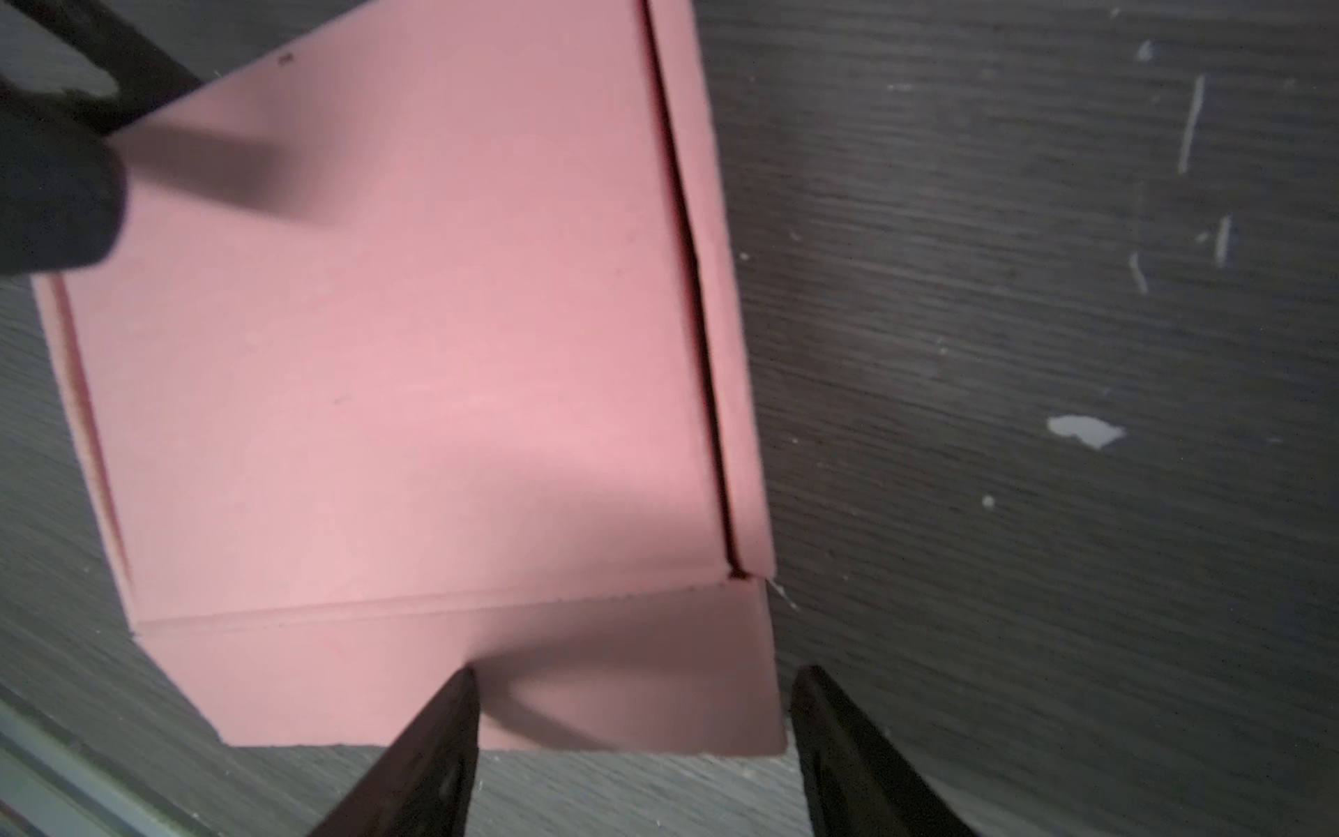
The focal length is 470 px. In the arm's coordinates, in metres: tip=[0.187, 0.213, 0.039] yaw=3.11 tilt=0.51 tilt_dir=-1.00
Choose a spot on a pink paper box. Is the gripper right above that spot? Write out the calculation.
Pink paper box: at (397, 347)
Going straight down, the gripper lands at: (634, 690)
Error right in the picture ≈ -0.039 m
Error up in the picture ≈ 0.064 m
Picture right, in the arm's axes = (cos(yaw), sin(yaw)) = (cos(3.11), sin(3.11)) = (-1.000, 0.032)
Picture up, in the arm's axes = (-sin(yaw), cos(yaw)) = (-0.032, -1.000)
Move = error right × picture right + error up × picture up = -0.039 × (-1.000, 0.032) + 0.064 × (-0.032, -1.000) = (0.037, -0.065) m
Goal = tip + move = (0.187, 0.213) + (0.037, -0.065) = (0.224, 0.148) m
Length of the move = √(0.037² + (-0.065)²) = 0.075 m
Lined up (within 0.02 m)? 0.075 ≥ 0.02, so no
